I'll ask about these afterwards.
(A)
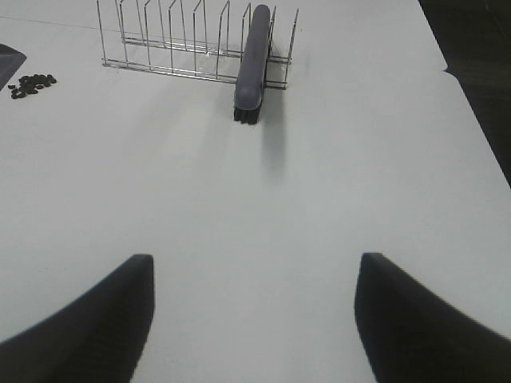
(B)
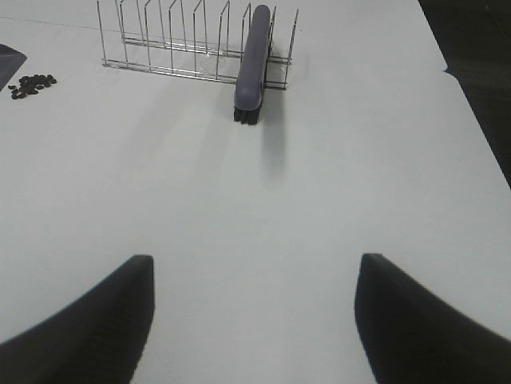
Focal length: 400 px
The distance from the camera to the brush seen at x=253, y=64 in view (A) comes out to forty-seven centimetres.
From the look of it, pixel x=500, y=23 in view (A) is two hundred eighty-nine centimetres from the camera.
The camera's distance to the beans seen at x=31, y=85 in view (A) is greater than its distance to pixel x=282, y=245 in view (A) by sixteen centimetres.
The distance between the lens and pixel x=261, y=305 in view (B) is thirty-nine centimetres.
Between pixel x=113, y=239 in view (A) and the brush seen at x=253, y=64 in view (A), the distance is twenty-five centimetres.
